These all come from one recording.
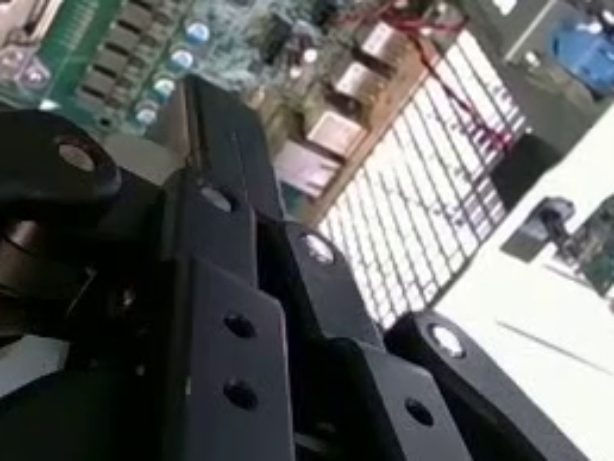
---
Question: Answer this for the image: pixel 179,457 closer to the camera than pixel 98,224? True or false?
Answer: True

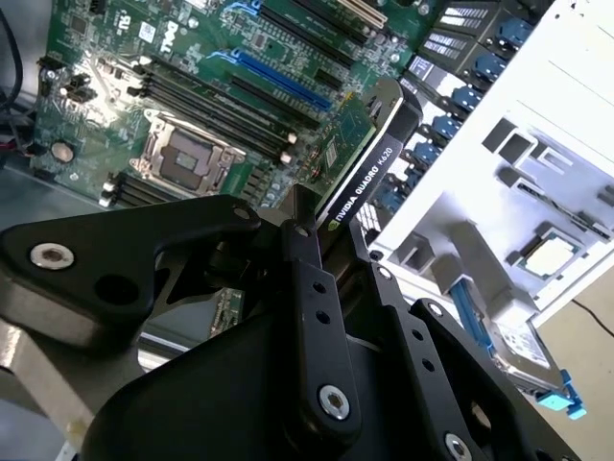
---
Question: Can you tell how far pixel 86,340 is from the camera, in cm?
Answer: 6.2 cm

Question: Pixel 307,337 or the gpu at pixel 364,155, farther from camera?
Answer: The gpu at pixel 364,155

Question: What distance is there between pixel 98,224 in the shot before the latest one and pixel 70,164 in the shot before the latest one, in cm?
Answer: 0.8 cm

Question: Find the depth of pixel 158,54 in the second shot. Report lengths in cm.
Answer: 33.2 cm

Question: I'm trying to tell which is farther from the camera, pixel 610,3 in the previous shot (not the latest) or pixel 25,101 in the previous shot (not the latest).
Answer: Pixel 25,101 in the previous shot (not the latest)

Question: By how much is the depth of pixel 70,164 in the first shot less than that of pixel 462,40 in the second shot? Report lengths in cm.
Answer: 14.1 cm

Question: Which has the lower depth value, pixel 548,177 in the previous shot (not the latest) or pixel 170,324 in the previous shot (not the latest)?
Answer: Pixel 170,324 in the previous shot (not the latest)

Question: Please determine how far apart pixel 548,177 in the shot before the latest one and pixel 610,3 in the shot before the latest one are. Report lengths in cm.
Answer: 5.1 cm

